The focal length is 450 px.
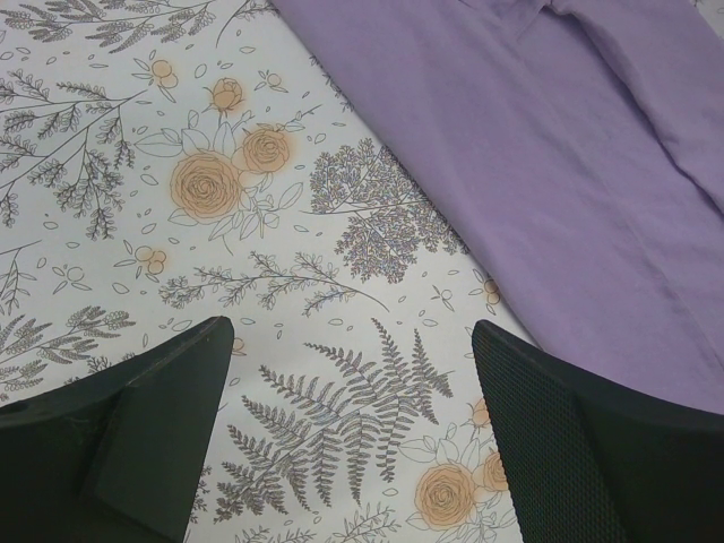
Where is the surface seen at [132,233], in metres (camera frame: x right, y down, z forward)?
(-0.122, -0.023, 0.245)

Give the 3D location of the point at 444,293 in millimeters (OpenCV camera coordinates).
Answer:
(57, 11, 280)

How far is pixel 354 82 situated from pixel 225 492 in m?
0.253

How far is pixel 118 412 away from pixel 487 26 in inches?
12.14

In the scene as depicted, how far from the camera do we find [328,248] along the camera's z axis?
26.7 centimetres

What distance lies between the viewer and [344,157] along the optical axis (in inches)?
10.69

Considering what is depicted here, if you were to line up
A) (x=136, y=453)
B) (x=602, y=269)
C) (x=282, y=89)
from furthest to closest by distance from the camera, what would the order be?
(x=602, y=269) → (x=282, y=89) → (x=136, y=453)

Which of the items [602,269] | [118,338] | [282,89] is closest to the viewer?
[118,338]

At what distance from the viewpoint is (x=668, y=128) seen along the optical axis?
1.023 ft

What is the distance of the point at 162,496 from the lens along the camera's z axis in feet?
0.326

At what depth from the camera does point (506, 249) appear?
0.944 ft

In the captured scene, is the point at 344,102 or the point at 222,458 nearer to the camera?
the point at 222,458

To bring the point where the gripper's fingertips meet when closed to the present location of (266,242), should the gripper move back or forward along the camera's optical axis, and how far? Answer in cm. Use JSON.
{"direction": "forward", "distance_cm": 11.0}

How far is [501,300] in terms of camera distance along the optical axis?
28.8cm

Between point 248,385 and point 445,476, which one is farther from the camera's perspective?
point 445,476

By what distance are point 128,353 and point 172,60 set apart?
0.553 ft

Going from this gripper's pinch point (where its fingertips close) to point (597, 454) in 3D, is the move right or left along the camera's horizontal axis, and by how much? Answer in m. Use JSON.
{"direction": "right", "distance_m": 0.042}

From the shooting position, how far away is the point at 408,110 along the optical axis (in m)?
0.277

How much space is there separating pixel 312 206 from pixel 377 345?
0.092m

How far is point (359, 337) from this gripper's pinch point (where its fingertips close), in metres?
0.120

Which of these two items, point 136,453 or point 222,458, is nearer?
point 136,453

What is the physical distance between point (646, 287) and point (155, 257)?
1.058 ft

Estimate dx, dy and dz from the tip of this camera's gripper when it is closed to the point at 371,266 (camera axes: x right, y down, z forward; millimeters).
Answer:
(13, -24, 122)

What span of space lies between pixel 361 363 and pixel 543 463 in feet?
0.582

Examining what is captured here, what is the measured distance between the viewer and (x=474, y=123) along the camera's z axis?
28.5 centimetres

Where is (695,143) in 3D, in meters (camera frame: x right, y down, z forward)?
(0.248, -0.096, 0.318)

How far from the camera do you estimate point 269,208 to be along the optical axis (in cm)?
26.1
